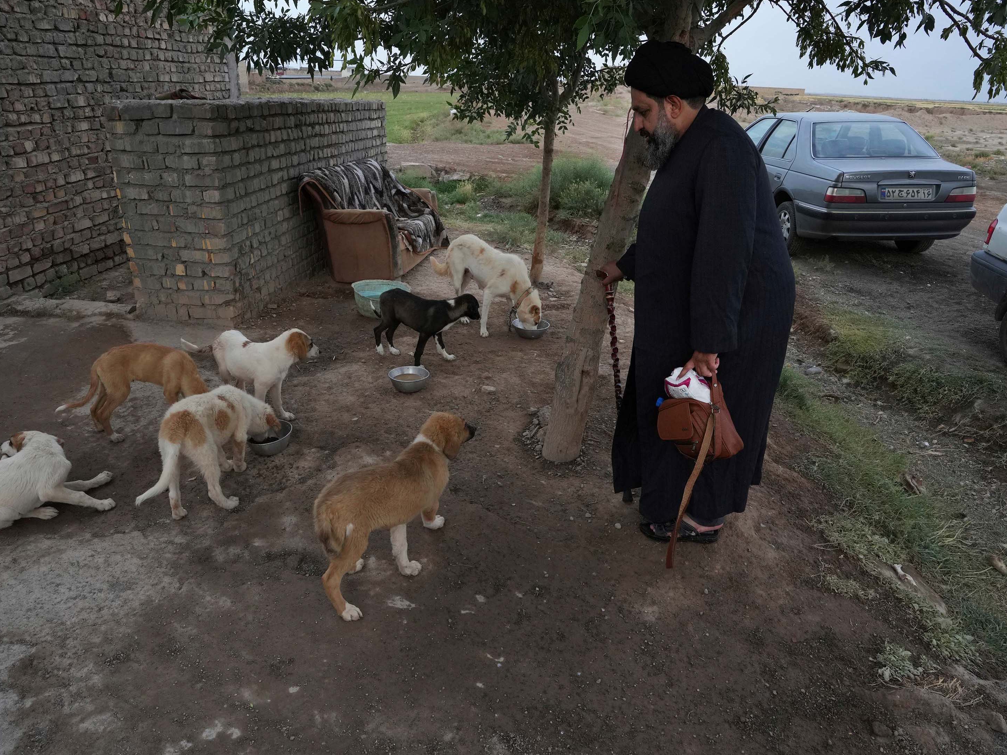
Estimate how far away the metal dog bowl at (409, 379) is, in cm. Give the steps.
Endpoints: (388, 376), (430, 374)
Actual span ≈ 32.7 cm
Apparent span = √((430 - 388)² + (376 - 374)²) = 42 px
Focal length ≈ 670 px
Distance from the camera = focal length · actual span / apparent span = 670 · 32.7 / 42 = 521.6 cm
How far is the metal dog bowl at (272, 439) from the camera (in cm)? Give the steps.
Endpoints: (249, 447), (292, 425)
Actual span ≈ 31.0 cm
Apparent span = √((292 - 249)² + (447 - 425)²) = 48 px
Distance from the camera = focal length · actual span / apparent span = 670 · 31.0 / 48 = 432.7 cm
